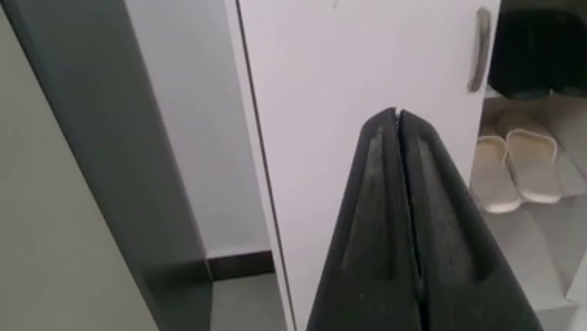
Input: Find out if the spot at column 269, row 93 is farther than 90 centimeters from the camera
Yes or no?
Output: no
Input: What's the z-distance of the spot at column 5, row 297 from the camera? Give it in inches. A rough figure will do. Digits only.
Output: 27
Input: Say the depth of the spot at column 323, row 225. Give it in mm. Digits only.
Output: 634
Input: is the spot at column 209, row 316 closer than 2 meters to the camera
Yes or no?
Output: yes
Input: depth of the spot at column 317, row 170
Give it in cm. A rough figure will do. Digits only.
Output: 58
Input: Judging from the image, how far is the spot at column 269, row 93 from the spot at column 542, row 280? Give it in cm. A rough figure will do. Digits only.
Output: 64
